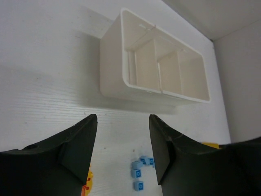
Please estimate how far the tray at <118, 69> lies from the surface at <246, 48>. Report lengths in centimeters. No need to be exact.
76 cm
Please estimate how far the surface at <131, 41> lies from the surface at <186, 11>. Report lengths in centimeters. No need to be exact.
43 cm
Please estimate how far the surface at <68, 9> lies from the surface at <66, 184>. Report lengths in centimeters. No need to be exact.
32 cm
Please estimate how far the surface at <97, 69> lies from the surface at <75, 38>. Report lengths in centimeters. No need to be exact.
7 cm
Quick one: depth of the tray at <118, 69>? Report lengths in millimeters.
249 mm
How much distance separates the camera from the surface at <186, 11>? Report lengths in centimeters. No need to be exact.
64 cm
